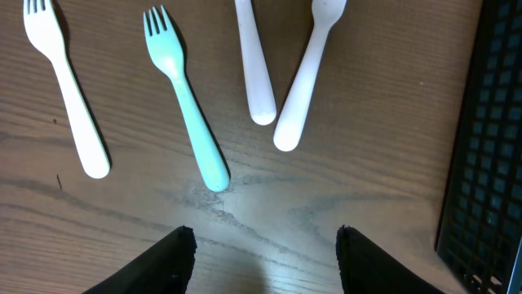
(1) Which should be considered farther from the gripper's fingertips, the teal fork at 164,46 or the white handle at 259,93?
Solution: teal fork
(2) Which direction, right or left, would a robot push the white fork at 41,21 to get it to the white handle?
Solution: right
(3) Which direction in the image, down or up, should the white handle be moved toward the white fork at 41,21?
Solution: up
